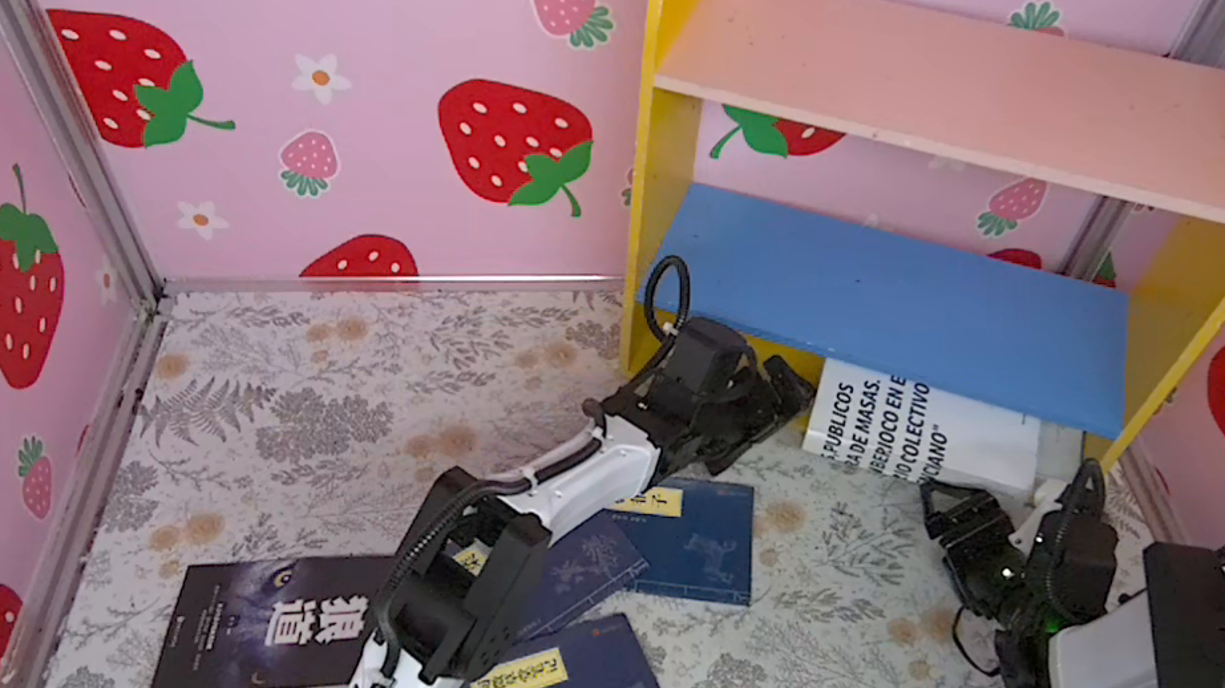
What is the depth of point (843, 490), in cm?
104.7
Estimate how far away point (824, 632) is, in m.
0.943
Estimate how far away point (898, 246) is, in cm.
124.6
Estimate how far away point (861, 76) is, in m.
0.830
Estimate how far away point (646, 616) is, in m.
0.953
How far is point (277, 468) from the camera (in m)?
1.067
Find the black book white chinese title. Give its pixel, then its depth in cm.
(242, 634), 91.6 cm
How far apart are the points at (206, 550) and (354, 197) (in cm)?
45.1
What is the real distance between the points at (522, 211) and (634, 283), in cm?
24.1
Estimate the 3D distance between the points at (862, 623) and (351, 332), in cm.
67.7
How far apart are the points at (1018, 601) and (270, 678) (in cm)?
66.0
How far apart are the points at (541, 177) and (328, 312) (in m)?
0.317
